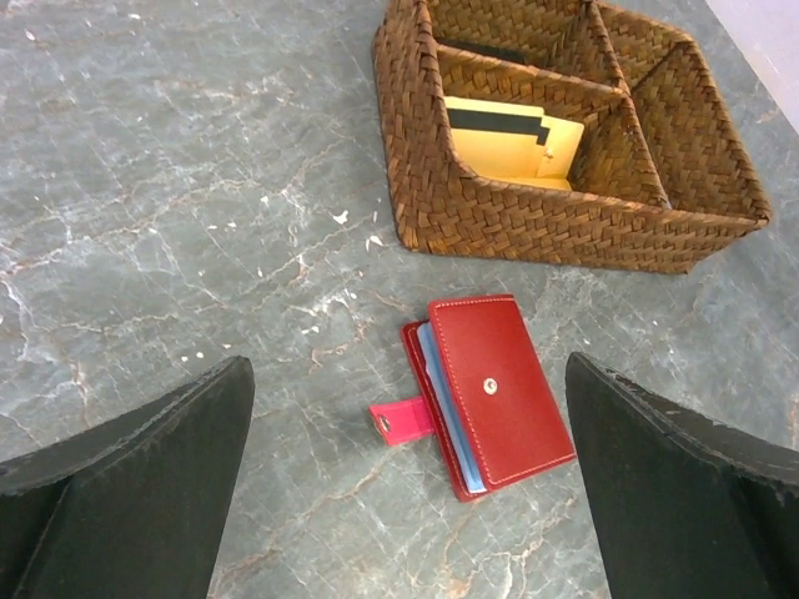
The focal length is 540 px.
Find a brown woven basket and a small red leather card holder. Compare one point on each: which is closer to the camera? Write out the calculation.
Brown woven basket: pixel (607, 225), depth ≈ 34.0 cm
Small red leather card holder: pixel (497, 423), depth ≈ 28.8 cm
Compare the depths: 28.8 < 34.0
Answer: small red leather card holder
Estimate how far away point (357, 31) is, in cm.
40.1
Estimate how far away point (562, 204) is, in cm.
30.9
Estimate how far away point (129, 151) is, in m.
0.293
